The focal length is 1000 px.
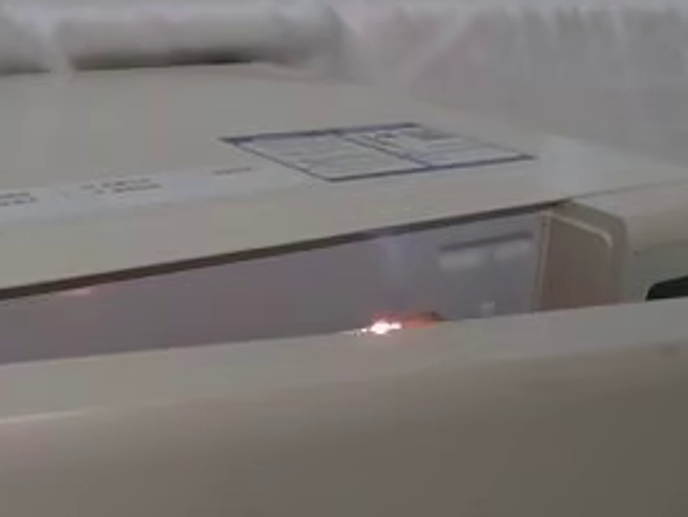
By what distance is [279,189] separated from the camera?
0.290 m

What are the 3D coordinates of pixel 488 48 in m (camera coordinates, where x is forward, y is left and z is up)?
(0.673, -0.093, 0.138)

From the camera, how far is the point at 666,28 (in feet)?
2.625

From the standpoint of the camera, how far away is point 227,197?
0.915 feet

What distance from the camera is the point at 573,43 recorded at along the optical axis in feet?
2.401

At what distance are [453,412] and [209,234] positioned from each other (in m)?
0.086

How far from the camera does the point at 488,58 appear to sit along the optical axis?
675 millimetres

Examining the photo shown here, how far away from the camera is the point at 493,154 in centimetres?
35.8

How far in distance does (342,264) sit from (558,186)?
9.5 cm

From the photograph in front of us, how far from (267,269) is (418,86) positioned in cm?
41.9

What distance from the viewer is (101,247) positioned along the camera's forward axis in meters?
0.227

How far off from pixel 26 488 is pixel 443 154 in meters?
0.224

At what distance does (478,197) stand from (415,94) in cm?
34.7

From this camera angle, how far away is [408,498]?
0.185 metres

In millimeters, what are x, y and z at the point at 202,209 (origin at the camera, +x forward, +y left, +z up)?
(263, 38, 13)

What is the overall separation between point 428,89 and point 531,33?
101 mm

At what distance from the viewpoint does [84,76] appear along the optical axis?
47.4 centimetres

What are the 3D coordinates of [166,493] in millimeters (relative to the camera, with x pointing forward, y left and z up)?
(166, 30, -39)
